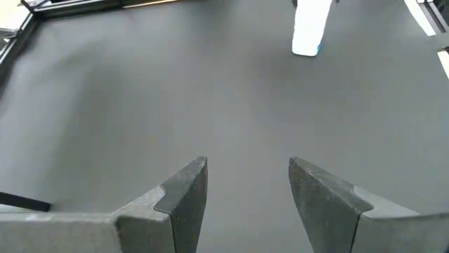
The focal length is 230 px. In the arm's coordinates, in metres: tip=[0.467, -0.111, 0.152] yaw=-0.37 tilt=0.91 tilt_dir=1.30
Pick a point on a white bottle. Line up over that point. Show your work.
White bottle: pixel (304, 34)
Spot straight below the gripper: (255, 223)
Offset right in the picture ≈ 0.081 m
Offset up in the picture ≈ 0.221 m
Picture right, in the arm's axes = (cos(yaw), sin(yaw)) = (cos(-0.37), sin(-0.37)) = (0.932, -0.362)
Picture up, in the arm's axes = (-sin(yaw), cos(yaw)) = (0.362, 0.932)
Move = offset right × picture right + offset up × picture up = 0.081 × (0.932, -0.362) + 0.221 × (0.362, 0.932) = (0.155, 0.177) m
Goal = tip + move = (0.467, -0.111) + (0.155, 0.177) = (0.622, 0.066) m
Distance to move = √(0.155² + 0.177²) = 0.235 m
Lined up before the move (within 0.02 m)? 0.235 ≥ 0.02, so no
